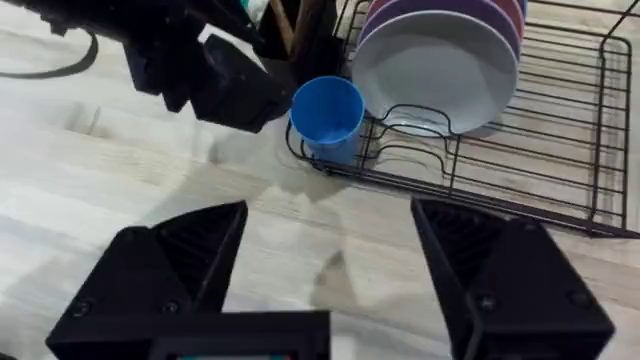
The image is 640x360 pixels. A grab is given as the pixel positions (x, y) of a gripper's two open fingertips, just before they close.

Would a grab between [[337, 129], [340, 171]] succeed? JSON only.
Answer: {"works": true}

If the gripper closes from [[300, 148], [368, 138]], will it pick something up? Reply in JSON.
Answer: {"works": true}

